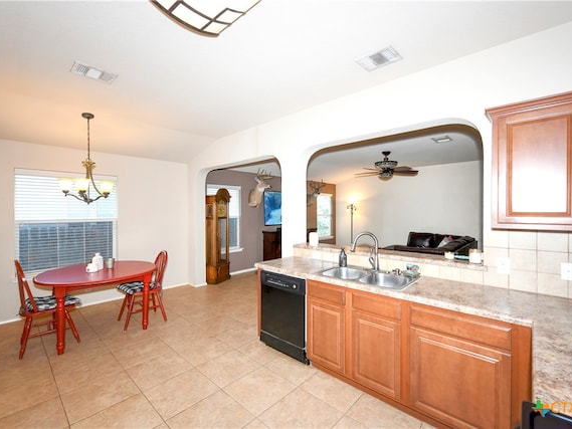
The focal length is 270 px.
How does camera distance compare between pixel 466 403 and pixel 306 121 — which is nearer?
pixel 466 403

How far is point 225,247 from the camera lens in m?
5.99

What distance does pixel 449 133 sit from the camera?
13.6ft

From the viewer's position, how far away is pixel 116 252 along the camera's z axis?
191 inches

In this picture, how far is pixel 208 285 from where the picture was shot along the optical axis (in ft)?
18.4

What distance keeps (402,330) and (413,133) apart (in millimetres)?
3242

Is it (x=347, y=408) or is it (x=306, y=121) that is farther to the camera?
(x=306, y=121)

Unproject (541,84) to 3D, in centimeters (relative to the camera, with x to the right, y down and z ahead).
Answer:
(179, -91, 182)

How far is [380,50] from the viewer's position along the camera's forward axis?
2.09 metres

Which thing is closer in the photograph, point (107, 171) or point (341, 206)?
point (107, 171)

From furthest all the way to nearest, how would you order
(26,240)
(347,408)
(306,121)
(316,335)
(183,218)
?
(183,218) > (26,240) > (306,121) > (316,335) > (347,408)

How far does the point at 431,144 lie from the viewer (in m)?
4.85

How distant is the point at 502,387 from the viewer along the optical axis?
1527 mm

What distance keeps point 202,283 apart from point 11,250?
287cm

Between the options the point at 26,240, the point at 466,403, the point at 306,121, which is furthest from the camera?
the point at 26,240

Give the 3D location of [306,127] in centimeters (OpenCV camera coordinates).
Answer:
(26, -107, 330)

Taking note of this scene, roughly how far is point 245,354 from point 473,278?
7.69 feet

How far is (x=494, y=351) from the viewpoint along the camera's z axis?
156 cm

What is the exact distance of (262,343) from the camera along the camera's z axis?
3.17m

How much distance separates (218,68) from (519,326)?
2872mm

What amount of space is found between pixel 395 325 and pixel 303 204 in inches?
74.0

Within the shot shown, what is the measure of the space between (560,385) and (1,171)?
580cm

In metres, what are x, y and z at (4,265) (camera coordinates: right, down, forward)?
(-3.89, 0.71, 3.92)
